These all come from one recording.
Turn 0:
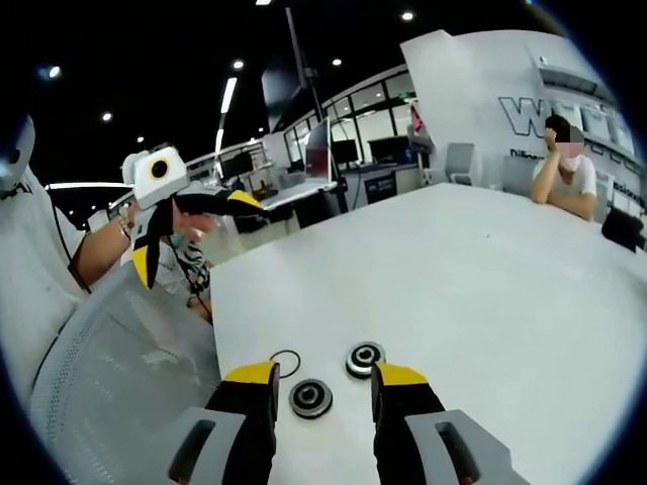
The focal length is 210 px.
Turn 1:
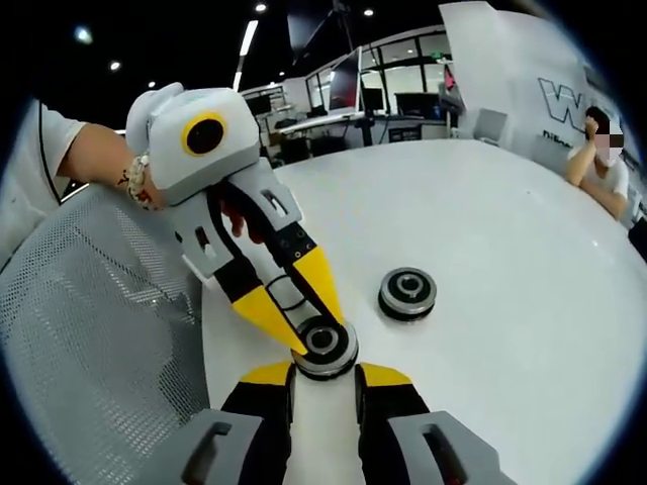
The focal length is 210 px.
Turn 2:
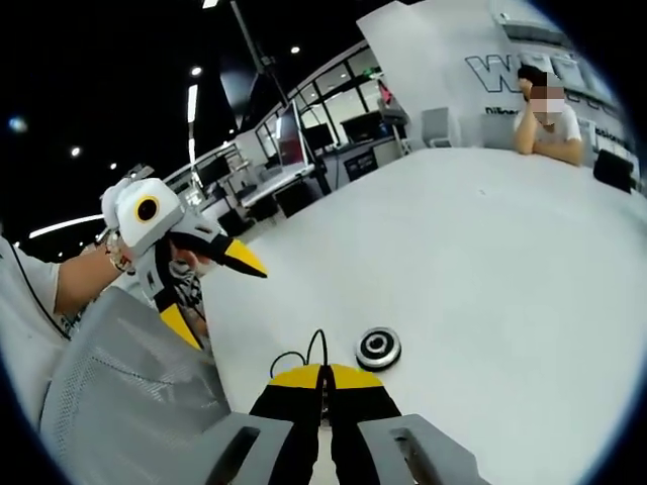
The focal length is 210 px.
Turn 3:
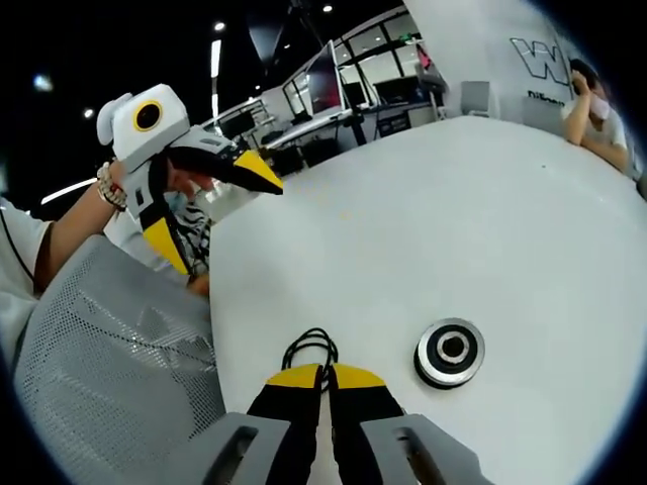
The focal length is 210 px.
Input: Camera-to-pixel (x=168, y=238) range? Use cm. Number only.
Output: 11.2
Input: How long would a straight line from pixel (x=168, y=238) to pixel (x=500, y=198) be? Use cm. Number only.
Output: 33.3
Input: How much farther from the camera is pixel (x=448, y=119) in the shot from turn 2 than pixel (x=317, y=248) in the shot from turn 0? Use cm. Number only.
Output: 98.2
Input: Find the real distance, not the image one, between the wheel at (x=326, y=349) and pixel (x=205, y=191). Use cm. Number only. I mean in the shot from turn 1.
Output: 13.1
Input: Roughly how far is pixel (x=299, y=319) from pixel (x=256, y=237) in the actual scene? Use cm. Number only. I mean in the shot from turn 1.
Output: 7.4
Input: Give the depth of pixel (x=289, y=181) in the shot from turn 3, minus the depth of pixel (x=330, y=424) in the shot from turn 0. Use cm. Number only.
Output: 34.2
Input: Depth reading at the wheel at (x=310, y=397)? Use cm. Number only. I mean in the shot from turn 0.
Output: 17.0
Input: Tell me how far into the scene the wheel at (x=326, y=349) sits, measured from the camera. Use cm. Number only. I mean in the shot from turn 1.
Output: 11.6
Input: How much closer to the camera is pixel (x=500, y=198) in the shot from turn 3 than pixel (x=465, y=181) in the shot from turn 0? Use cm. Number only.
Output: 146.8
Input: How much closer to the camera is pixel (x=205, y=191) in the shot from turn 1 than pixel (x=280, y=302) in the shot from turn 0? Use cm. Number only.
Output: 22.1
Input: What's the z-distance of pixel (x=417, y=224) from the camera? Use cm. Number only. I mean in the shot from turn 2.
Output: 35.0
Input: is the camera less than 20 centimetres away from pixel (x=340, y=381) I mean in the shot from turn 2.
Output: Yes.
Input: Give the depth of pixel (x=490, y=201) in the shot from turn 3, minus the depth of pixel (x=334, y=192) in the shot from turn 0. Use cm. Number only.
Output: -64.5
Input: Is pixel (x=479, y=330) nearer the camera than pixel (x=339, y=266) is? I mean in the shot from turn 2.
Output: Yes.
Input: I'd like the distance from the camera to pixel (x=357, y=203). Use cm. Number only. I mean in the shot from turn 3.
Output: 28.6
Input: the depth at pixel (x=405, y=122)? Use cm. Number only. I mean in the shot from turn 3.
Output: 171.7
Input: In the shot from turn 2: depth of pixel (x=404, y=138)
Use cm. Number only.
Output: 206.5
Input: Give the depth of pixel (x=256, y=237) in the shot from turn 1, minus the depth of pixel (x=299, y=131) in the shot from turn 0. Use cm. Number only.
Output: -437.6
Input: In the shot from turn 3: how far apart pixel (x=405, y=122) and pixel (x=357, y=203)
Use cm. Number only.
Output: 204.8
